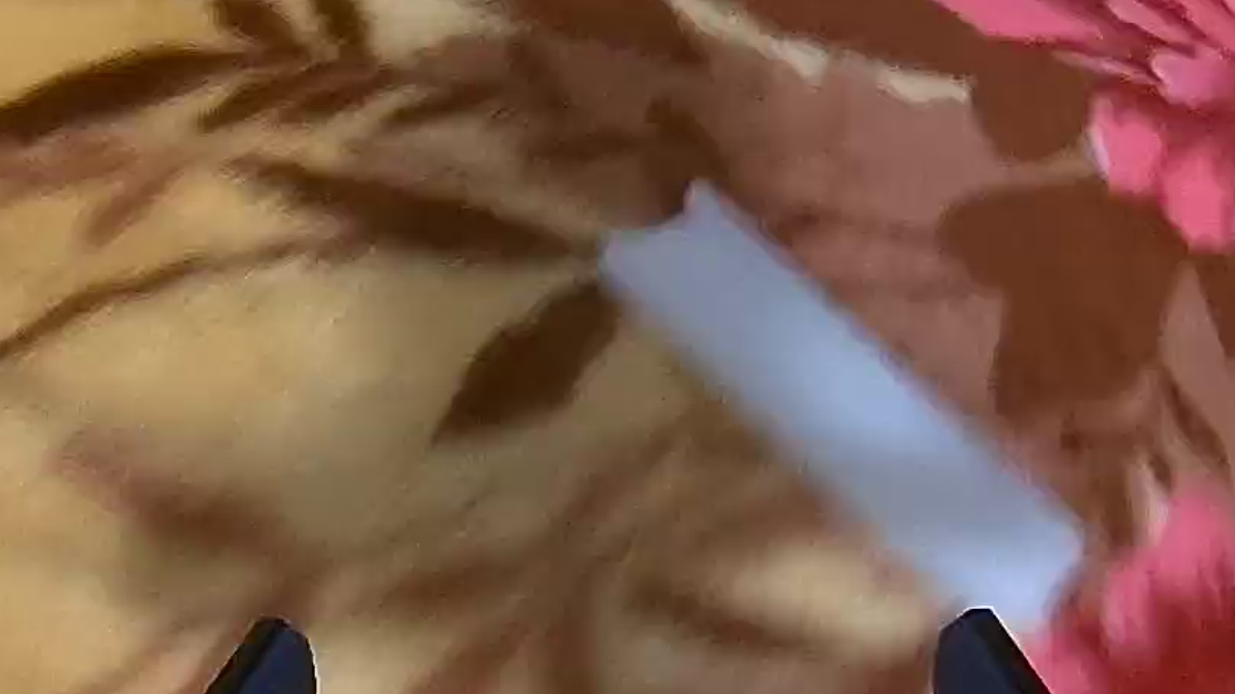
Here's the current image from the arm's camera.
Q1. Camera-to-white paper tube located at column 837, row 401 range?
A1. 17.9 cm

Q2. Before I do anything, I need to know how wide the white paper tube located at column 837, row 401 is.
A2. 2.8 cm

